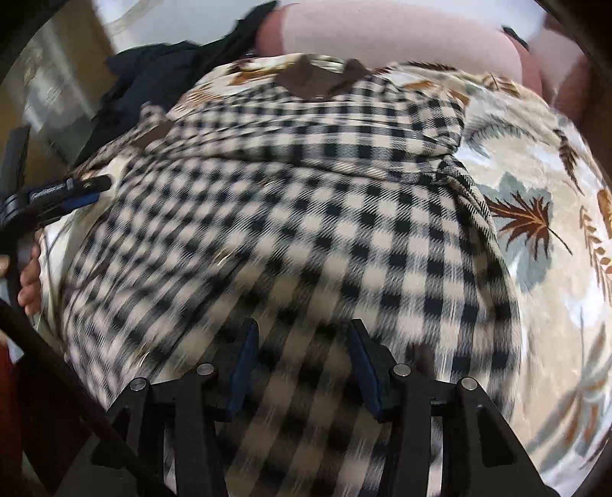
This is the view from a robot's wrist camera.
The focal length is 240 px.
Input: Please identify which of point (356,67) and point (179,352) is nearest the camera.
Output: Point (179,352)
Input: Tell me the distance from the camera to point (472,315). (Unit: cm)
Output: 12.0 cm
Input: Is point (358,141) more distant from the camera than 30 cm? (Y/N)
Output: N
Input: distance from camera to point (355,214)? (Unit: cm)
Output: 16.9 cm
